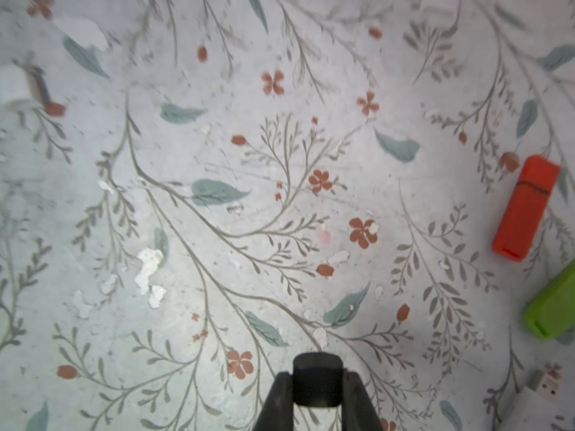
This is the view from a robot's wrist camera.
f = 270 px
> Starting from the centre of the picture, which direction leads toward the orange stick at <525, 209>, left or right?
right
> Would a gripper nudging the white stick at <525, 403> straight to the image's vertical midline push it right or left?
left
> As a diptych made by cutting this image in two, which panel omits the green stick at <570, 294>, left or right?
left
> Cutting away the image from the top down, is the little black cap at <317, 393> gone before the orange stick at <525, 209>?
no
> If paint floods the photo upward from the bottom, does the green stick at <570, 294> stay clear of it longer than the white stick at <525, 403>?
yes
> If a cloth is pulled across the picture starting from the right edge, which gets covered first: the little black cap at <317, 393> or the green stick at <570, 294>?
the green stick
